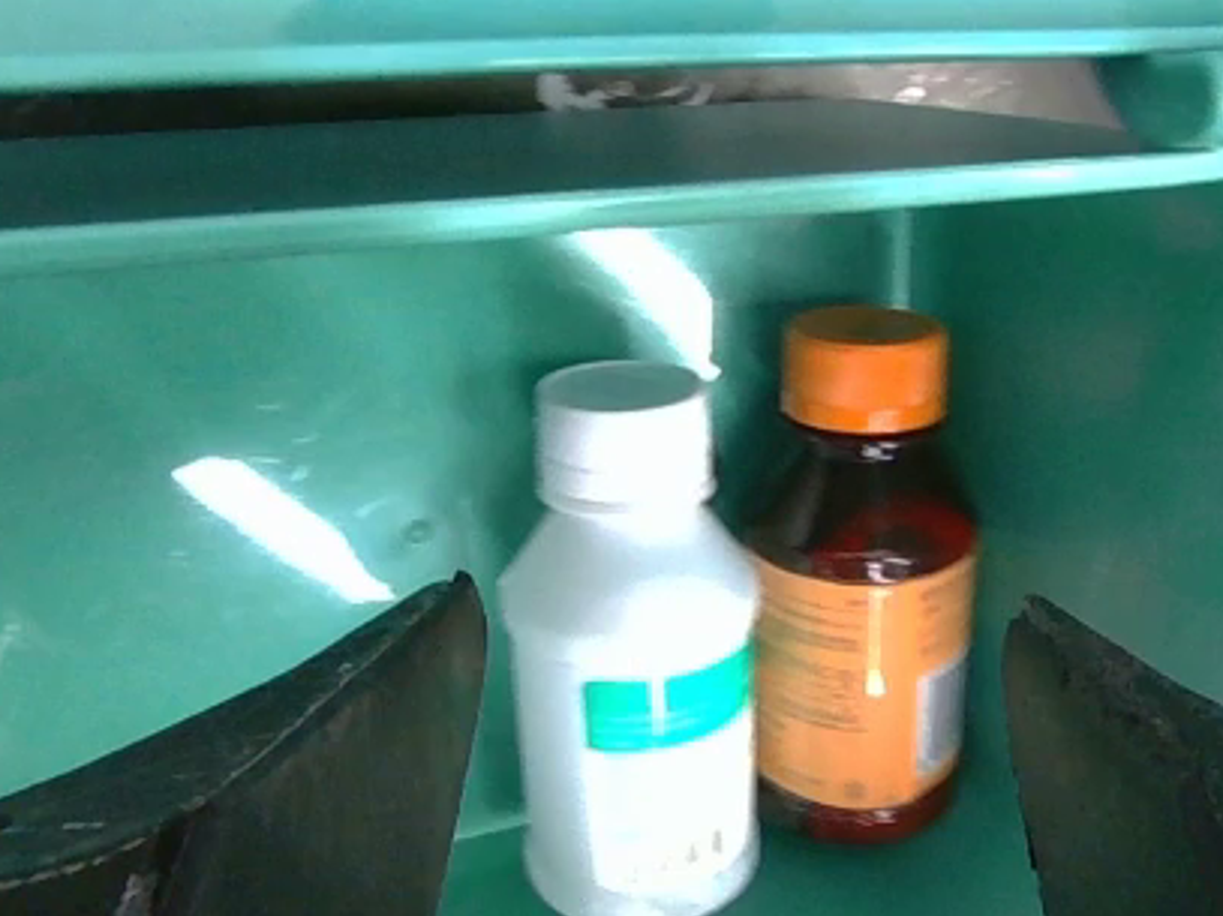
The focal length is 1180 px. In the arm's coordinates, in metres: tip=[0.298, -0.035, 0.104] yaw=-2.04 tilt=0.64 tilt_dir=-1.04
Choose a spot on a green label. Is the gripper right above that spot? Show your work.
Green label: pixel (683, 707)
Going straight down, the gripper lands at: (628, 495)
Offset right in the image ≈ 0.006 m
Offset up in the image ≈ -0.036 m
Image right, in the arm's axes = (cos(yaw), sin(yaw)) = (cos(-2.04), sin(-2.04)) = (-0.452, -0.892)
Image up, in the arm's axes = (-sin(yaw), cos(yaw)) = (0.892, -0.452)
Move = offset right × image right + offset up × image up = 0.006 × (-0.452, -0.892) + (-0.036) × (0.892, -0.452) = (-0.035, 0.011) m
New position = tip + move = (0.298, -0.035) + (-0.035, 0.011) = (0.263, -0.024) m
Distance to move = √((-0.035)² + 0.011²) = 0.037 m
Lined up (within 0.02 m)? 0.037 ≥ 0.02, so no
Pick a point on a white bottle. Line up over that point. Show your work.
White bottle: pixel (629, 599)
Going straight down, the gripper lands at: (628, 495)
Offset right in the image ≈ 0.000 m
Offset up in the image ≈ -0.017 m
Image right, in the arm's axes = (cos(yaw), sin(yaw)) = (cos(-2.04), sin(-2.04)) = (-0.452, -0.892)
Image up, in the arm's axes = (-sin(yaw), cos(yaw)) = (0.892, -0.452)
Move = offset right × image right + offset up × image up = 0.000 × (-0.452, -0.892) + (-0.017) × (0.892, -0.452) = (-0.015, 0.008) m
New position = tip + move = (0.298, -0.035) + (-0.015, 0.008) = (0.283, -0.027) m
Distance to move = √((-0.015)² + 0.008²) = 0.017 m
Lined up already (within 0.02 m)? 0.017 < 0.02, so yes
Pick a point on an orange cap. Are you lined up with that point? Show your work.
Orange cap: pixel (863, 361)
Going straight down, the gripper lands at: (628, 495)
Offset right in the image ≈ 0.043 m
Offset up in the image ≈ 0.019 m
Image right, in the arm's axes = (cos(yaw), sin(yaw)) = (cos(-2.04), sin(-2.04)) = (-0.452, -0.892)
Image up, in the arm's axes = (-sin(yaw), cos(yaw)) = (0.892, -0.452)
Move = offset right × image right + offset up × image up = 0.043 × (-0.452, -0.892) + 0.019 × (0.892, -0.452) = (-0.002, -0.047) m
New position = tip + move = (0.298, -0.035) + (-0.002, -0.047) = (0.296, -0.082) m
Distance to move = √((-0.002)² + (-0.047)²) = 0.047 m
Lined up (within 0.02 m)? 0.047 ≥ 0.02, so no
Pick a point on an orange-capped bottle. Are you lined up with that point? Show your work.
Orange-capped bottle: pixel (863, 542)
Going straight down, the gripper lands at: (628, 495)
Offset right in the image ≈ 0.041 m
Offset up in the image ≈ -0.013 m
Image right, in the arm's axes = (cos(yaw), sin(yaw)) = (cos(-2.04), sin(-2.04)) = (-0.452, -0.892)
Image up, in the arm's axes = (-sin(yaw), cos(yaw)) = (0.892, -0.452)
Move = offset right × image right + offset up × image up = 0.041 × (-0.452, -0.892) + (-0.013) × (0.892, -0.452) = (-0.030, -0.031) m
New position = tip + move = (0.298, -0.035) + (-0.030, -0.031) = (0.268, -0.066) m
Distance to move = √((-0.030)² + (-0.031)²) = 0.043 m
Lined up (within 0.02 m)? 0.043 ≥ 0.02, so no
